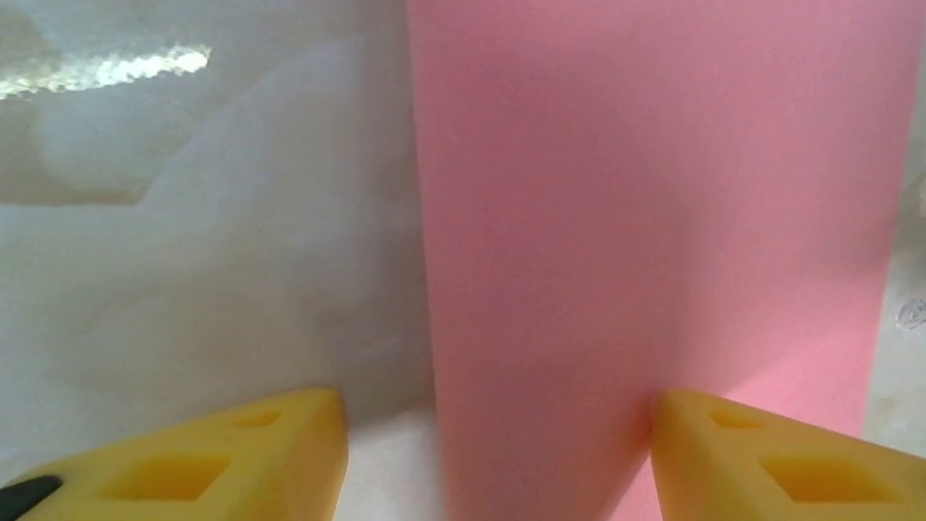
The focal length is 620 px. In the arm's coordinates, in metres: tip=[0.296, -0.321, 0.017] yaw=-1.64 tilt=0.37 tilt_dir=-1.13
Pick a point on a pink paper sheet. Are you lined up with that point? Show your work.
Pink paper sheet: pixel (667, 3)
Where the gripper would land: (494, 410)
Offset right in the image ≈ 0.025 m
Offset up in the image ≈ 0.061 m
Image right, in the arm's axes = (cos(yaw), sin(yaw)) = (cos(-1.64), sin(-1.64)) = (-0.069, -0.998)
Image up, in the arm's axes = (-sin(yaw), cos(yaw)) = (0.998, -0.069)
Move = offset right * image right + offset up * image up = 0.025 * (-0.069, -0.998) + 0.061 * (0.998, -0.069) = (0.059, -0.029) m
Target = tip + move = (0.296, -0.321) + (0.059, -0.029) = (0.355, -0.350) m
Length of the move = sqrt(0.059^2 + (-0.029)^2) = 0.066 m
Lined up (within 0.02 m)? 0.066 >= 0.02, so no
